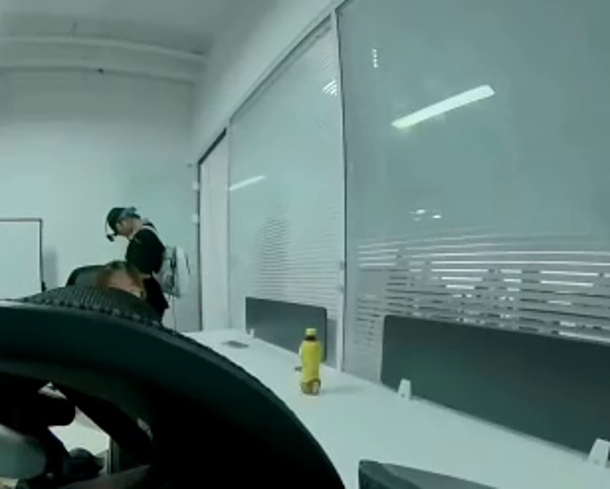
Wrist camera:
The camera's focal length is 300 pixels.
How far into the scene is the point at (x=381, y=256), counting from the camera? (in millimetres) 1039
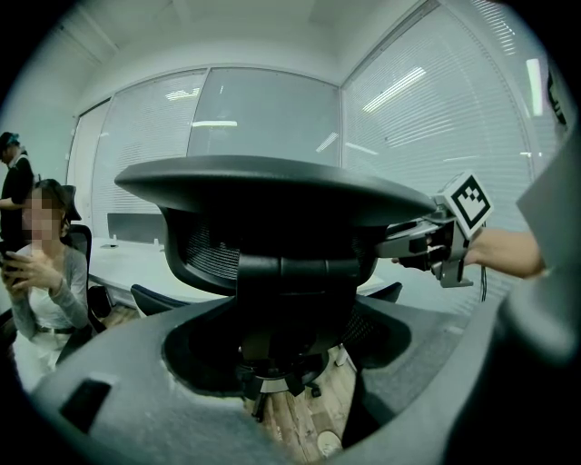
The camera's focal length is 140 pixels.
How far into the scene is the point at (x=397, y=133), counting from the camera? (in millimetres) 547
